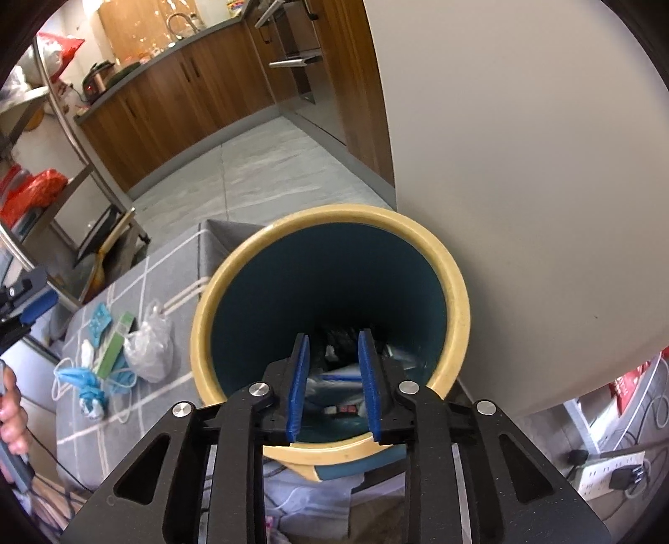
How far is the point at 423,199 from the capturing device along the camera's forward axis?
250 mm

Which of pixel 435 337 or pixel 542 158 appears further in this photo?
pixel 435 337

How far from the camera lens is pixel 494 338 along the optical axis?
0.224 metres

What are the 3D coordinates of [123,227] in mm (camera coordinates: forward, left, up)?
(616, 687, 160)

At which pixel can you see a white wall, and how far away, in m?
[523, 168], 0.113 m

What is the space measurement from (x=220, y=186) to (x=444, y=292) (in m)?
1.067

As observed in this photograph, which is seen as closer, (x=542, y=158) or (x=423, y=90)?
(x=542, y=158)

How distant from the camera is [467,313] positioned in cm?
17.7

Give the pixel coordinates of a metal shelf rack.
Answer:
[67,131]

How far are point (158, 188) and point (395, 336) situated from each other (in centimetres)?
163.6

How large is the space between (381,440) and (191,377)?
24.6cm

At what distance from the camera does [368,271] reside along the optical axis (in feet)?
1.051

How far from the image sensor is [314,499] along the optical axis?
0.295 m

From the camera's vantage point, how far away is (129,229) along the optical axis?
0.791m

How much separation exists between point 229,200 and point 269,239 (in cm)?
72.4

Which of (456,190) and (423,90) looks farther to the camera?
(456,190)

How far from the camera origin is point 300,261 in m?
0.318

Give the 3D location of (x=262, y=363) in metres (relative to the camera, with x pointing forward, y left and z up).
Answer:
(0.316, 0.095, -0.112)

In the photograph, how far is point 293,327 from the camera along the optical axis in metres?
0.372

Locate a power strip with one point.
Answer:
(596,476)
